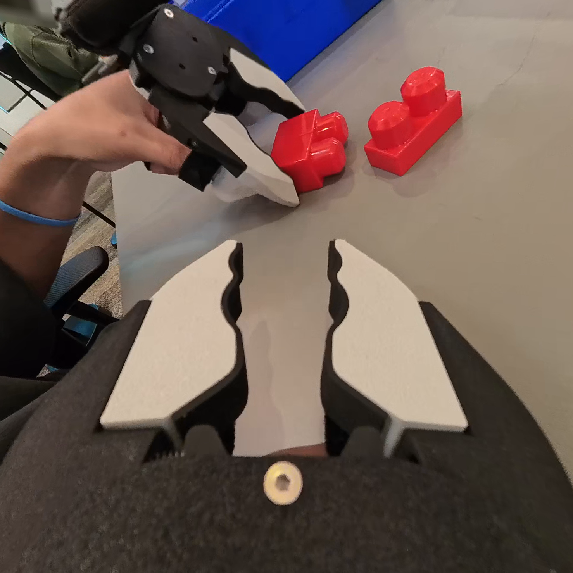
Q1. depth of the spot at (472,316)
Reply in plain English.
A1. The spot at (472,316) has a depth from the camera of 153 millimeters.

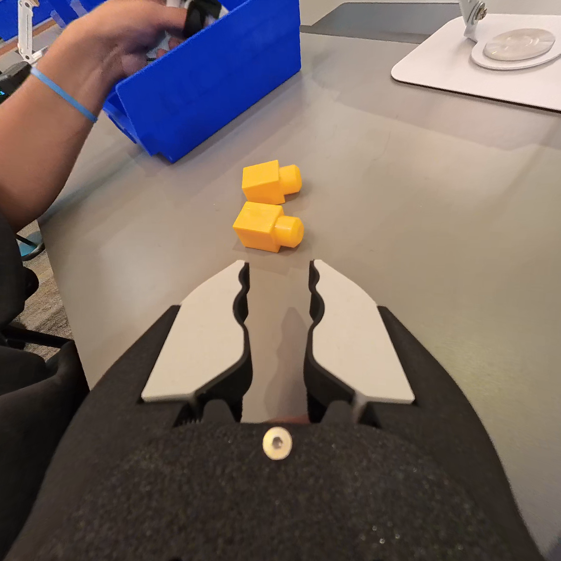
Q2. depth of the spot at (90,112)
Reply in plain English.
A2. The spot at (90,112) has a depth from the camera of 299 millimeters.

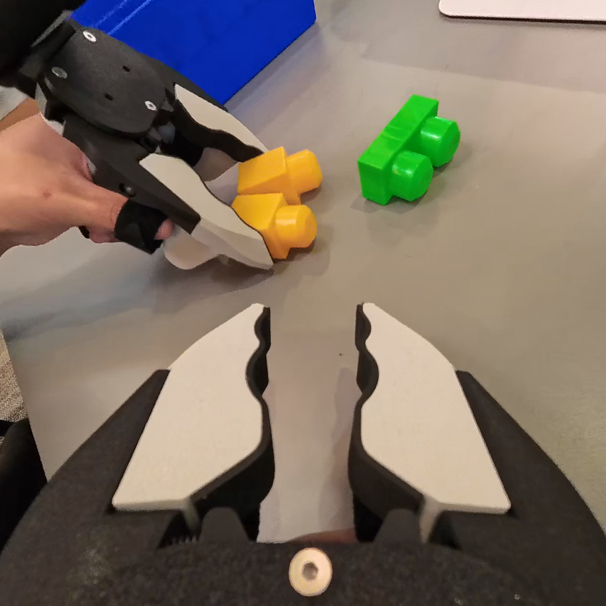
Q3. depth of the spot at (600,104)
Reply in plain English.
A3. The spot at (600,104) has a depth from the camera of 218 millimeters.

